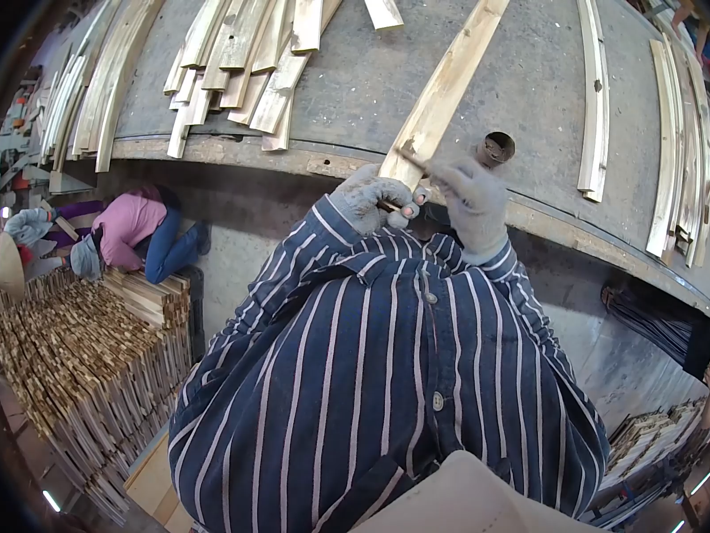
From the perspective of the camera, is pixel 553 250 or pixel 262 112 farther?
pixel 553 250

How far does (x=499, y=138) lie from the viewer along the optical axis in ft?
1.26

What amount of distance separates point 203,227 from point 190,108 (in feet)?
3.52

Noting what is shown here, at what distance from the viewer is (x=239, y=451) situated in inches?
5.29

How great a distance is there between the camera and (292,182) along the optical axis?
4.287 ft

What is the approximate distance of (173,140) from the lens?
1.495 ft

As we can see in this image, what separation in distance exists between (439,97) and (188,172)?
1517 mm

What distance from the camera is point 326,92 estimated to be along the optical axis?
423 mm

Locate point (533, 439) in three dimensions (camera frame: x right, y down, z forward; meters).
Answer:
(0.130, 0.129, 0.139)

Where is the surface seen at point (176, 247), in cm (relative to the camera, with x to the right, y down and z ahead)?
(-91.5, -9.6, 117.9)

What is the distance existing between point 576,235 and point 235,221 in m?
1.48

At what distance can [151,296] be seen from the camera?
113.5 cm

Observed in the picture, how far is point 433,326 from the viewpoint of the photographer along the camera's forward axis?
18.3cm

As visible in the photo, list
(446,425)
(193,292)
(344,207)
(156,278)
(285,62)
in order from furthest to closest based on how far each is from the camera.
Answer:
1. (193,292)
2. (156,278)
3. (285,62)
4. (344,207)
5. (446,425)

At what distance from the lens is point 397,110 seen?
41.8 cm

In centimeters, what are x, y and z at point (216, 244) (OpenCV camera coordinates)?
(-79.5, -12.5, 142.4)

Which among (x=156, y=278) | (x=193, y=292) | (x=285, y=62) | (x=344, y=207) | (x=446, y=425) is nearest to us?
(x=446, y=425)

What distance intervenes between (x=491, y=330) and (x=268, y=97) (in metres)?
0.48

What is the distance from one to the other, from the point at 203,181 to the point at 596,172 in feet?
5.50

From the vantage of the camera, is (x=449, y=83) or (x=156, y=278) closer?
(x=449, y=83)

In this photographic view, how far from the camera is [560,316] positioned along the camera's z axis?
1.23 metres

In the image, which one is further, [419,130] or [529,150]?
[529,150]

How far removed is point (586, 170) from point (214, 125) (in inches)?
29.67
